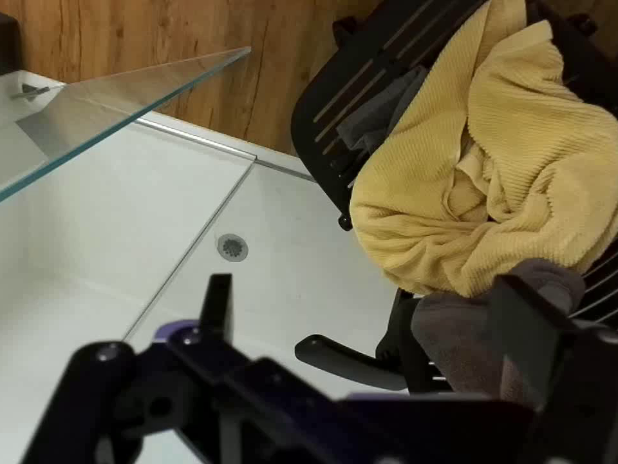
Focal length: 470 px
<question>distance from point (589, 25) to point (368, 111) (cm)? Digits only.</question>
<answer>32</answer>
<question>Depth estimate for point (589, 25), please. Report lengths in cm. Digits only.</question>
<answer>70</answer>
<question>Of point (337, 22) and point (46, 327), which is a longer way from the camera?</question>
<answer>point (46, 327)</answer>
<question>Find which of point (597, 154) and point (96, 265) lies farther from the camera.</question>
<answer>point (96, 265)</answer>
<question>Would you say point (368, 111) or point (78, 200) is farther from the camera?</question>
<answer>point (78, 200)</answer>
